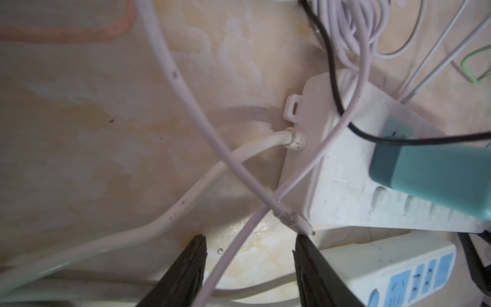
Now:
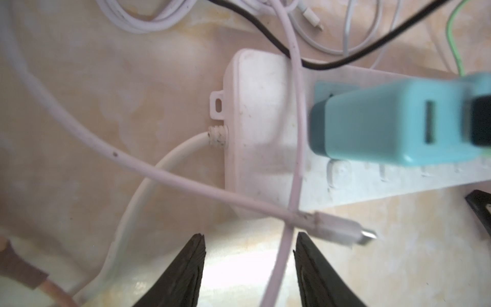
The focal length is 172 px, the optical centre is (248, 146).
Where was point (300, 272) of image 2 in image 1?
on the gripper
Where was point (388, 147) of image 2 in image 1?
moved
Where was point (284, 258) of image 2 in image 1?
moved
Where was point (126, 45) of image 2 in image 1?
out of view
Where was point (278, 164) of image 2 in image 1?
moved
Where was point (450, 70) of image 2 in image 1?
out of view
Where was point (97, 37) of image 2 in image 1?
out of view
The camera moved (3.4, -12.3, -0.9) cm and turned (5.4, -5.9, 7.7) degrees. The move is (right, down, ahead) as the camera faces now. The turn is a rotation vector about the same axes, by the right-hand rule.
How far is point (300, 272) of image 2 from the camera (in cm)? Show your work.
In image 1: it moves with the camera, so can't triangulate
Estimated depth ≈ 8.8 cm
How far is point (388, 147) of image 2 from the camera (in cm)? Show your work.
In image 1: it moved, so can't triangulate
Estimated depth ≈ 5.7 cm
